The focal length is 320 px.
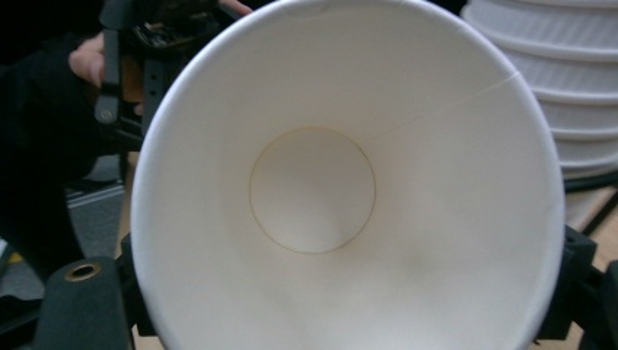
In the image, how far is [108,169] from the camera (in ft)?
4.775

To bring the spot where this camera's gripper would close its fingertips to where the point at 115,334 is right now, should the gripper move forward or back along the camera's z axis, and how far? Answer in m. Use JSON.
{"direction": "back", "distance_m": 0.067}

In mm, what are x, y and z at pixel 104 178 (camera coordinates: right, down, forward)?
(-913, 18, 1408)

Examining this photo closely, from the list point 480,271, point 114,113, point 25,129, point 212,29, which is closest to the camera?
point 480,271

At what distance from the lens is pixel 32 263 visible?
434 millimetres

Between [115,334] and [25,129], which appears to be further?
[25,129]

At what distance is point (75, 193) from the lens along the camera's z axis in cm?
135.1

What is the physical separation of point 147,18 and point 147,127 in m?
0.063

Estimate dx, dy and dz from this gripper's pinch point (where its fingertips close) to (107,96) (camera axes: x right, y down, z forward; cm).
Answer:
(-11.5, -4.8, 5.4)

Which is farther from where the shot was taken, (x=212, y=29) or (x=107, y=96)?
(x=212, y=29)

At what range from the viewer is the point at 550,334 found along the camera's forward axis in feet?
0.202

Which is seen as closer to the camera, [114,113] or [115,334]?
[115,334]

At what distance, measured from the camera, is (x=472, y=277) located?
6.6 centimetres

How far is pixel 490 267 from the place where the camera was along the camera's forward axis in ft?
0.209

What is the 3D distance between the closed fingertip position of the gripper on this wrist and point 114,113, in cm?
12.6

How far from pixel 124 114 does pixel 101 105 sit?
1.2 centimetres

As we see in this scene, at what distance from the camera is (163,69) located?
0.592 feet

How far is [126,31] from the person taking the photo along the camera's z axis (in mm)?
174

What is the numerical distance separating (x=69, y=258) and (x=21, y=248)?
5.5 centimetres

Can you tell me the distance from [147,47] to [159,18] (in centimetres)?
1.8

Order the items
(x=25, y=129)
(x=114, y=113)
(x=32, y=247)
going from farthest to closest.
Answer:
1. (x=32, y=247)
2. (x=25, y=129)
3. (x=114, y=113)

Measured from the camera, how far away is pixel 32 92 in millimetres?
261

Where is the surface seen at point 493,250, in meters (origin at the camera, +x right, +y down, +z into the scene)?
(0.037, 0.015, 0.064)

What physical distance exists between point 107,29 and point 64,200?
0.359 metres

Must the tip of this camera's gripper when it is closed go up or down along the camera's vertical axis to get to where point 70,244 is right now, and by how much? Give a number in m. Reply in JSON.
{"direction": "down", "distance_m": 0.093}

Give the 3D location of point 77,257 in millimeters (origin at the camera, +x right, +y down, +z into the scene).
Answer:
(-338, 122, 461)
